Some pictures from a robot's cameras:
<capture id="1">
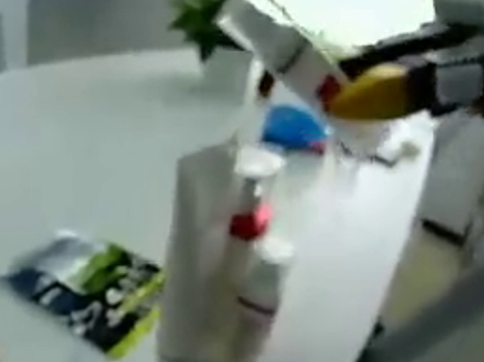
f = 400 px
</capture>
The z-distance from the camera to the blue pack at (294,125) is 75.5 cm.
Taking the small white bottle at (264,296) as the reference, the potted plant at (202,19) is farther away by 76.4 cm.
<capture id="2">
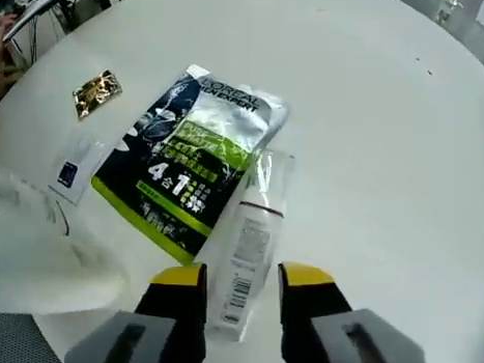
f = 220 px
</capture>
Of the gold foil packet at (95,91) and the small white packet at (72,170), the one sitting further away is the gold foil packet.
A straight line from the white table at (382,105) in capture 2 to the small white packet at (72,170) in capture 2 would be 32.1 cm long.
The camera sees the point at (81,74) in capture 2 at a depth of 22.7 cm.
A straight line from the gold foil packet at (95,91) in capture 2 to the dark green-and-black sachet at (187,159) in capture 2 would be 16.9 cm long.
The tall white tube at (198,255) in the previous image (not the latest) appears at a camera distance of 21.6 cm.
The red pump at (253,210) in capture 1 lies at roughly 26.0 cm from the camera.
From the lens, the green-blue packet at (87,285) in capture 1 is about 34.2 cm away.
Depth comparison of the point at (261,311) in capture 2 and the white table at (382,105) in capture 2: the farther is the white table at (382,105) in capture 2.
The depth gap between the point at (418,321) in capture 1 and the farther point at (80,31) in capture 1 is 255.6 cm.
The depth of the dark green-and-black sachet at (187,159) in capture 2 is 16.2 cm.
